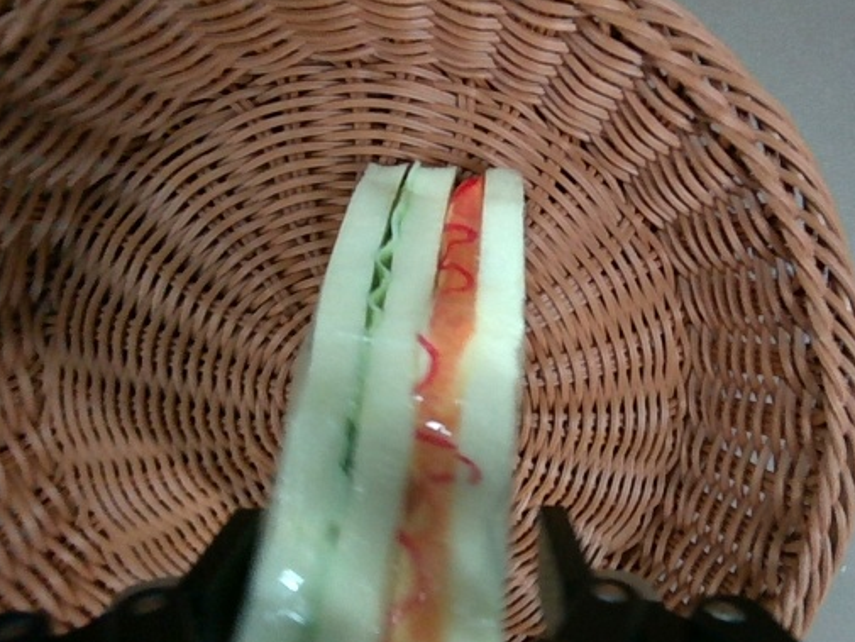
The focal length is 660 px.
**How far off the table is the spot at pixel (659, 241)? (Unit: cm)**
1.6

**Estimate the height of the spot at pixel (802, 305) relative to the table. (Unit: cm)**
4.8

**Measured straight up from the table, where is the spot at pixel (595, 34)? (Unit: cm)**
4.0

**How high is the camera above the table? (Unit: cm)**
22.8

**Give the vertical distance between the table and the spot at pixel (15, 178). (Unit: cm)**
3.3

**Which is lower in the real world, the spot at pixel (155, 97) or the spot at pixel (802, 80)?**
spot at pixel (802, 80)

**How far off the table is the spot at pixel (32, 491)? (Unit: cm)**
2.6

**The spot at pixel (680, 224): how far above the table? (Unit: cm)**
2.2

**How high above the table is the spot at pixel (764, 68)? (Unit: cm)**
0.0

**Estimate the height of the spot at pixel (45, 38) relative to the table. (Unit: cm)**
5.0

